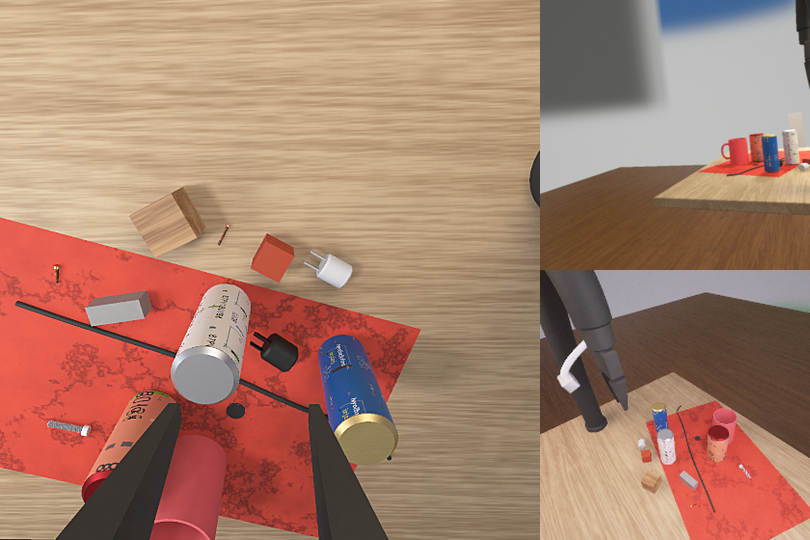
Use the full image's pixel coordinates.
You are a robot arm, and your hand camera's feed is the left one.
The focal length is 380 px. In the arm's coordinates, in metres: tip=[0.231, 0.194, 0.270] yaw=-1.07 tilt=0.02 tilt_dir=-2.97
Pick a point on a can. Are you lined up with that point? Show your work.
Can: at (213, 346)
Going straight down, the gripper lands at: (267, 224)
Offset right in the image ~ -0.036 m
Offset up in the image ~ -0.064 m
Image right, in the arm's axes = (cos(yaw), sin(yaw)) = (cos(-1.07), sin(-1.07)) = (0.480, -0.877)
Image up, in the arm's axes = (-sin(yaw), cos(yaw)) = (0.877, 0.480)
Move = offset right * image right + offset up * image up = -0.036 * (0.480, -0.877) + (-0.064) * (0.877, 0.480) = (-0.073, 0.001) m
New position = tip + move = (0.231, 0.194) + (-0.073, 0.001) = (0.158, 0.195) m
Length of the move = sqrt((-0.073)**2 + 0.001**2) = 0.073 m
Lined up (within 0.02 m)? 0.073 >= 0.02, so no
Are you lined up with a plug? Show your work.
Plug: at (277, 351)
Going straight down, the gripper lands at: (267, 224)
Offset right in the image ~ 0.012 m
Offset up in the image ~ -0.128 m
Image right, in the arm's axes = (cos(yaw), sin(yaw)) = (cos(-1.07), sin(-1.07)) = (0.480, -0.877)
Image up, in the arm's axes = (-sin(yaw), cos(yaw)) = (0.877, 0.480)
Move = offset right * image right + offset up * image up = 0.012 * (0.480, -0.877) + (-0.128) * (0.877, 0.480) = (-0.106, -0.072) m
New position = tip + move = (0.231, 0.194) + (-0.106, -0.072) = (0.125, 0.122) m
Length of the move = sqrt((-0.106)**2 + (-0.072)**2) = 0.128 m
Lined up (within 0.02 m)? 0.128 >= 0.02, so no
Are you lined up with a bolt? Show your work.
Bolt: at (224, 234)
Going straight down, the gripper lands at: (267, 224)
Offset right in the image ~ -0.043 m
Offset up in the image ~ -0.008 m
Image right, in the arm's axes = (cos(yaw), sin(yaw)) = (cos(-1.07), sin(-1.07)) = (0.480, -0.877)
Image up, in the arm's axes = (-sin(yaw), cos(yaw)) = (0.877, 0.480)
Move = offset right * image right + offset up * image up = -0.043 * (0.480, -0.877) + (-0.008) * (0.877, 0.480) = (-0.028, 0.034) m
New position = tip + move = (0.231, 0.194) + (-0.028, 0.034) = (0.203, 0.228) m
Length of the move = sqrt((-0.028)**2 + 0.034**2) = 0.044 m
Lined up (within 0.02 m)? 0.044 >= 0.02, so no
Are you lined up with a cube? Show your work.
Cube: at (273, 258)
Going straight down, the gripper lands at: (267, 224)
Offset right in the image ~ 0.007 m
Offset up in the image ~ -0.024 m
Image right, in the arm's axes = (cos(yaw), sin(yaw)) = (cos(-1.07), sin(-1.07)) = (0.480, -0.877)
Image up, in the arm's axes = (-sin(yaw), cos(yaw)) = (0.877, 0.480)
Move = offset right * image right + offset up * image up = 0.007 * (0.480, -0.877) + (-0.024) * (0.877, 0.480) = (-0.018, -0.018) m
New position = tip + move = (0.231, 0.194) + (-0.018, -0.018) = (0.213, 0.176) m
Length of the move = sqrt((-0.018)**2 + (-0.018)**2) = 0.025 m
Lined up (within 0.02 m)? 0.025 >= 0.02, so no
